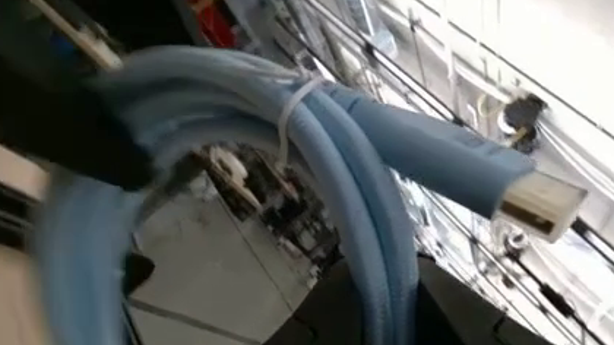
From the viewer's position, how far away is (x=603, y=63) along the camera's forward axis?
3110 mm

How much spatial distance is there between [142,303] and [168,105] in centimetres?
277.4

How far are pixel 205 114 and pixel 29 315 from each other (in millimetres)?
415

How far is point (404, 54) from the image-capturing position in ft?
18.159

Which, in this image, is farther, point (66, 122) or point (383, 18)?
point (383, 18)

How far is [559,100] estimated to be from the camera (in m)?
3.704

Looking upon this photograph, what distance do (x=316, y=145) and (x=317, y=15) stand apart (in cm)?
571.7

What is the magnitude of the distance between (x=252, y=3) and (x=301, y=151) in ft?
18.696

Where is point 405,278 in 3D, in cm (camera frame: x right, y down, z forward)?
(1.8, 2.0, 8.6)

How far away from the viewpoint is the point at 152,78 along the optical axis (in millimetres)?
105

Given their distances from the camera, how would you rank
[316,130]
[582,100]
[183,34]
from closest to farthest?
1. [316,130]
2. [183,34]
3. [582,100]

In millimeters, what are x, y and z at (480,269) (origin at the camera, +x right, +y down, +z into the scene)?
(1696, 952, 4475)

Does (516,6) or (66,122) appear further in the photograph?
(516,6)

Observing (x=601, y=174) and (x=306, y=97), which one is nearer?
(x=306, y=97)

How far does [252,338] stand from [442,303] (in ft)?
12.554

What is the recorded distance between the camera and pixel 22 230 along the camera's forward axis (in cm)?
48.6

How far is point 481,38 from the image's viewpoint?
13.858 ft

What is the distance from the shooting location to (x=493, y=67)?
4289mm

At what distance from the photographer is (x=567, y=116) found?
372.8 centimetres

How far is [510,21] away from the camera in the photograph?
12.252ft

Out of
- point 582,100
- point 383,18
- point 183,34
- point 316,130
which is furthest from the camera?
point 383,18

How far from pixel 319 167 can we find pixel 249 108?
0.071 feet

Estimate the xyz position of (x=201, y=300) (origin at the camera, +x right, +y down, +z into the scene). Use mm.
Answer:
(-756, 919, 3379)
